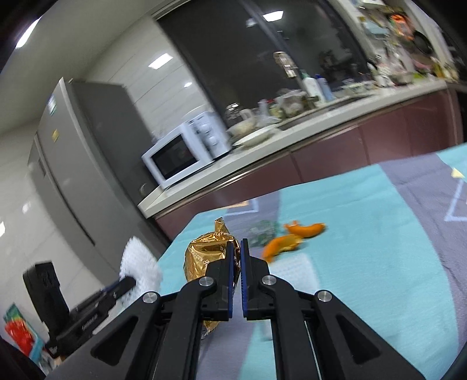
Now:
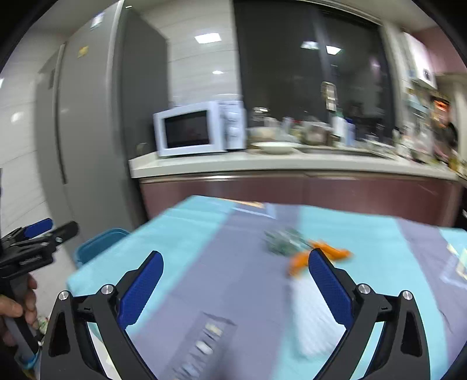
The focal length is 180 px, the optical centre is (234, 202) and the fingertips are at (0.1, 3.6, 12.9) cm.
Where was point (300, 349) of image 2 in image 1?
[267, 333]
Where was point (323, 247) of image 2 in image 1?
[293, 229]
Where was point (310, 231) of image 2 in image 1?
[288, 213]
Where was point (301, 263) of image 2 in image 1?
[271, 252]
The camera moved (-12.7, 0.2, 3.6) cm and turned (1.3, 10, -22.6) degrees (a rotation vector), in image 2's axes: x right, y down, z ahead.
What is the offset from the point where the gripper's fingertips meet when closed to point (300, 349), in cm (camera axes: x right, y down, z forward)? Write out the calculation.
In image 1: (267, 333)
Lens distortion: too large to triangulate
Depth by eye: about 13.5 cm
Right of the camera: about 7.2 cm
Down from the camera: about 15.8 cm
From the fingertips = (right, down, depth) - fingertips = (7.2, 15.8, 13.5) - (0.1, 3.6, 12.9) = (7.1, 12.2, 0.6) cm
Between the fingers? no
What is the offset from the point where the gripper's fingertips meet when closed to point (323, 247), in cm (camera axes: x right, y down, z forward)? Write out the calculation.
In image 1: (293, 229)
Lens distortion: too large to triangulate
Depth by eye: about 26.5 cm
Right of the camera: about 14.8 cm
Down from the camera: about 7.4 cm
From the fingertips = (right, down, depth) - fingertips = (14.8, 7.4, 26.5) - (0.1, 3.6, 12.9) = (14.7, 3.8, 13.6) cm
Between the fingers? no
